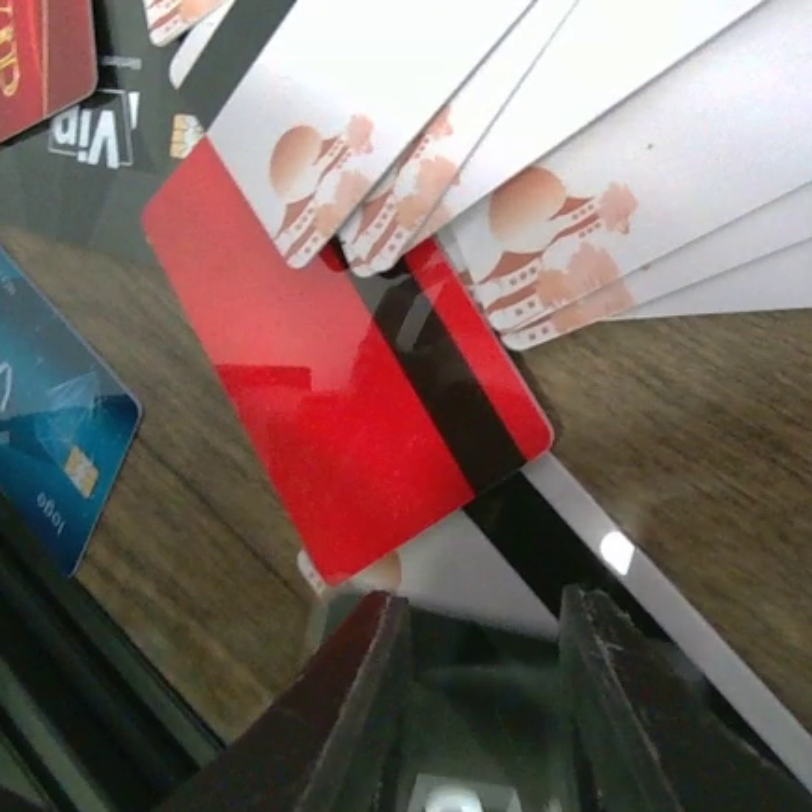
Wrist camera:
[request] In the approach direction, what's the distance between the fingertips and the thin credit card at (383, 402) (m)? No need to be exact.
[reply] about 0.04 meters
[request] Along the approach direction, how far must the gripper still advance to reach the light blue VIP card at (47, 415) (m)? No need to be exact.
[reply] about 0.08 meters
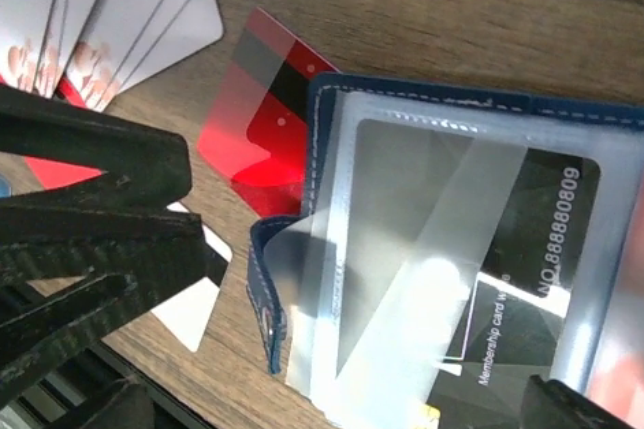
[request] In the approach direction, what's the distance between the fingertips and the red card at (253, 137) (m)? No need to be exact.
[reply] about 0.09 meters
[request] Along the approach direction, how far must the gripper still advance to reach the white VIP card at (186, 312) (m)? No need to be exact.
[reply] about 0.10 meters
